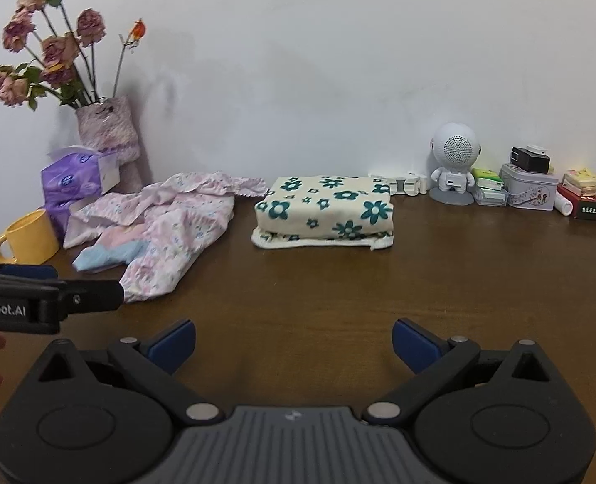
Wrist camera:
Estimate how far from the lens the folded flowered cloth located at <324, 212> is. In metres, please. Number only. 0.356
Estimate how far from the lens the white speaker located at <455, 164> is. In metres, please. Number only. 0.453
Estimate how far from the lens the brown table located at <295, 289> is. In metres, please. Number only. 0.309
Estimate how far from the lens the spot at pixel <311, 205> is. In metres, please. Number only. 0.359
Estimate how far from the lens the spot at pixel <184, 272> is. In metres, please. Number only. 0.340
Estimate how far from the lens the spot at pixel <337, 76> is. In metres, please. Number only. 0.488
